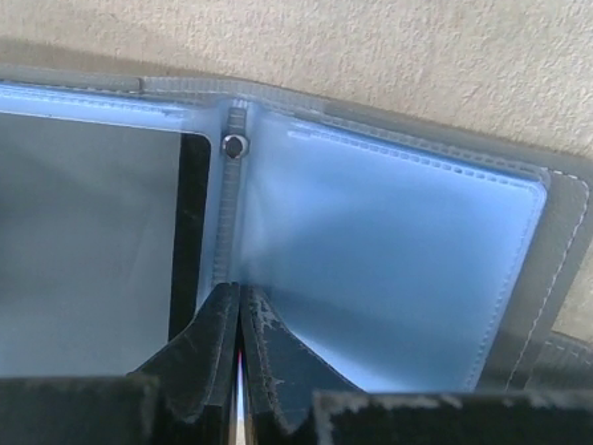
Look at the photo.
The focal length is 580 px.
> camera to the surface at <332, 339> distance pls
Its depth is about 5.6 inches.
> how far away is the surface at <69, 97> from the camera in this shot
About 4.7 inches.
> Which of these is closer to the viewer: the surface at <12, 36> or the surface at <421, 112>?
The surface at <421, 112> is closer.
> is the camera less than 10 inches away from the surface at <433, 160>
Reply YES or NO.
YES
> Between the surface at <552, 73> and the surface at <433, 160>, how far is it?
About 1.1 inches apart.
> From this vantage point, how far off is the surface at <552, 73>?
The camera is 4.4 inches from the surface at <552, 73>.
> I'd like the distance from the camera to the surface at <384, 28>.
It's about 4.6 inches away.
